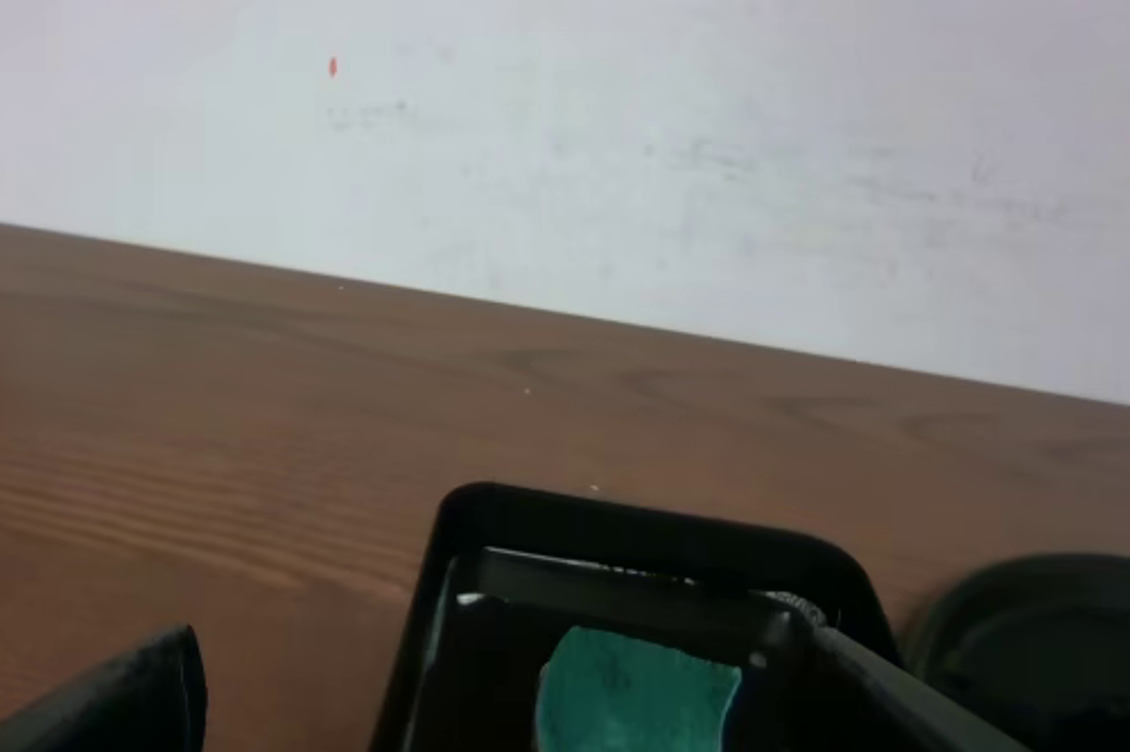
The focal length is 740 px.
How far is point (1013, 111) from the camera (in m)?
0.504
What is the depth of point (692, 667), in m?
0.264
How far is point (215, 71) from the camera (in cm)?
55.3
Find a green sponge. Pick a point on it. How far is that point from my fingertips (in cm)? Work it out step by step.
Where the fingertips would meet: at (493, 668), depth: about 9.5 cm
Green sponge: at (633, 703), depth: about 24.9 cm
Ahead = object depth - fingertip depth = 24.9 - 9.5 = 15.4 cm
Right of the fingertips: about 4.6 cm
Down from the fingertips: about 6.7 cm
Straight-line distance = sqrt(ahead^2 + right^2 + down^2) = sqrt(15.4^2 + 4.6^2 + 6.7^2) = 17.4 cm
